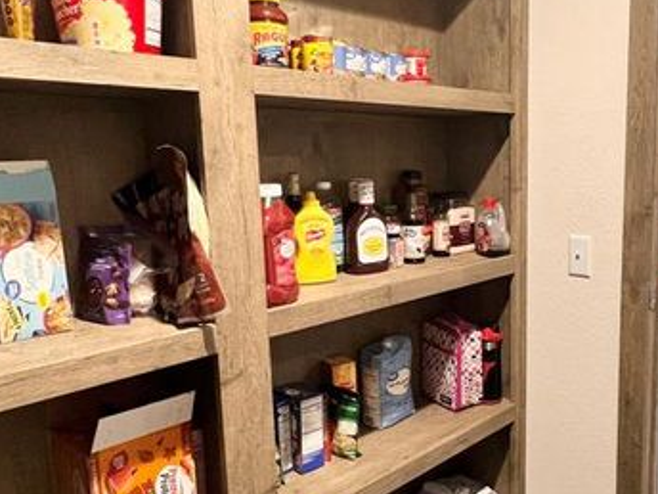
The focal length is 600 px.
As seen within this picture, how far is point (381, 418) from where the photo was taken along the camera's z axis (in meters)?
1.66

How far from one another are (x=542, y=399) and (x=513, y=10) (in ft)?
3.75

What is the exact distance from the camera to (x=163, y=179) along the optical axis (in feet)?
3.96

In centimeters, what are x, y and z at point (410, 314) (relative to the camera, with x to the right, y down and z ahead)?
(27, 21, 183)

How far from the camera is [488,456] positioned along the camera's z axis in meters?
1.83

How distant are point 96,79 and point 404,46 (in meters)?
0.97

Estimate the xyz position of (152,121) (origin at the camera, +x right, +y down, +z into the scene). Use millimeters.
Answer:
(-318, -246, 1289)

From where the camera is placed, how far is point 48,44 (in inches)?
37.5

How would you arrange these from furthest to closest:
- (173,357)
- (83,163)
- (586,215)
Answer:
1. (586,215)
2. (83,163)
3. (173,357)

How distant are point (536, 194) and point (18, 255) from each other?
4.05 ft

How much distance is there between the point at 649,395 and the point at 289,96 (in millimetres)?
1183

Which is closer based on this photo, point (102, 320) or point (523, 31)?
point (102, 320)

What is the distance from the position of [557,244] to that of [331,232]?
67cm

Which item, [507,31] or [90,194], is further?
[507,31]

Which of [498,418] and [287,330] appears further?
[498,418]

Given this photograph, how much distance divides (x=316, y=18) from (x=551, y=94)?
26.0 inches

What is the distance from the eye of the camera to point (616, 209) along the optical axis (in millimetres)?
1457

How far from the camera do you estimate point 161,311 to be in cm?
119

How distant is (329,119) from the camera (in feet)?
5.27

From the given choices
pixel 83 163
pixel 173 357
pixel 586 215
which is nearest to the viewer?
pixel 173 357

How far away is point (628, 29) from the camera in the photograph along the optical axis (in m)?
1.37

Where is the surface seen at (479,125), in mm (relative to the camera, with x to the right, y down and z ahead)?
(469, -368, 1740)

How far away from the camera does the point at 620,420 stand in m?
1.52
